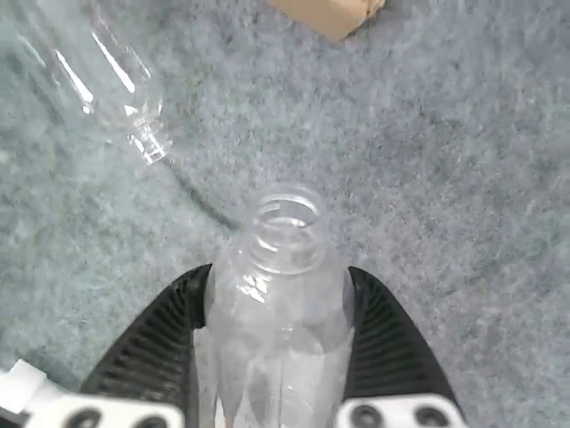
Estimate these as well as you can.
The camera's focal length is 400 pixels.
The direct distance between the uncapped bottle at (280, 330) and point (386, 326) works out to 3.7 centimetres.
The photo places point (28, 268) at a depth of 20.5 centimetres.
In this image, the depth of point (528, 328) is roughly 22.0 centimetres.
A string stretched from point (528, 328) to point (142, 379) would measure 21.2 centimetres.
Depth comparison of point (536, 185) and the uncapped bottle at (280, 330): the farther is point (536, 185).
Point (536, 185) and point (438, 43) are 8.5 centimetres apart.
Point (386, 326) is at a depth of 10.3 centimetres.
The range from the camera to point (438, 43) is 18.1 centimetres.
